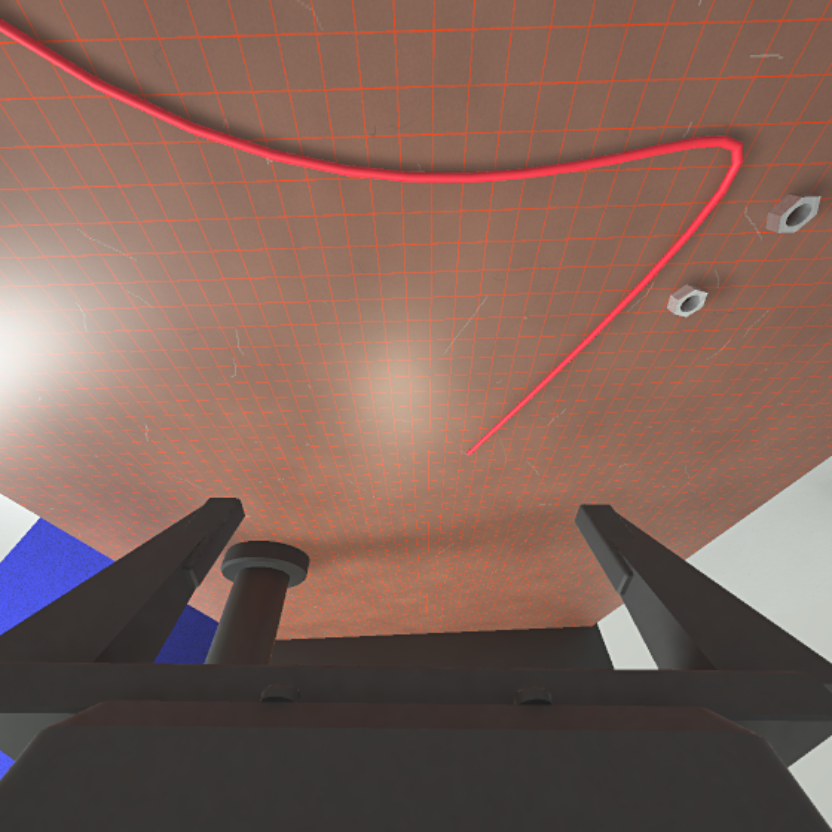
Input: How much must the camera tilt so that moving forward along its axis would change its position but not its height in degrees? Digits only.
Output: 46
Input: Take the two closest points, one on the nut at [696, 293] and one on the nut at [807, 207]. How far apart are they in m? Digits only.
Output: 0.030
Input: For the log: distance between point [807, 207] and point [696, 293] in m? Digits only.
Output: 0.044
